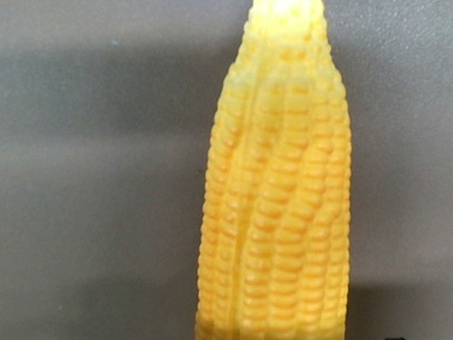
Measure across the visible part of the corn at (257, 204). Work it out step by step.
True span ≈ 4.5 cm
Opposite edges: (204, 202), (349, 208)
Span in pixels = sqrt((349 - 204)^2 + (208 - 202)^2) = 145 px
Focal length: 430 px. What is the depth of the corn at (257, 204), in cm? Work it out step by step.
Distance from the camera = focal length * true span / span in pixels = 430 * 4.5 / 145 = 13.3 cm
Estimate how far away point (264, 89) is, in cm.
12.2
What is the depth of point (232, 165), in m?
0.127
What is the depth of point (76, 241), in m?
0.171
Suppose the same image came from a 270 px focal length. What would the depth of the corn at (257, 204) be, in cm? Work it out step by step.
Distance from the camera = focal length * true span / span in pixels = 270 * 4.5 / 145 = 8.4 cm
